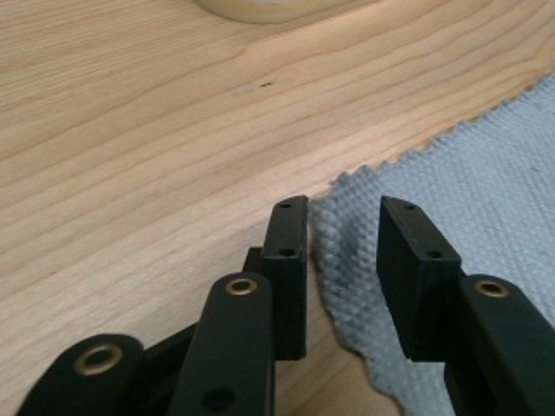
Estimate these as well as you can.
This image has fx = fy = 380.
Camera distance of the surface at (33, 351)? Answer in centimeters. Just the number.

9.6

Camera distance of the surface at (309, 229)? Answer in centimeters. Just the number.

10.4

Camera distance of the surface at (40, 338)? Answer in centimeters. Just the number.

9.8

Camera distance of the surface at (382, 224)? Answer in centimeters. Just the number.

9.3

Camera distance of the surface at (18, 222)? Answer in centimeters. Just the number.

11.3

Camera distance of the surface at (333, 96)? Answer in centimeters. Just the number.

14.9

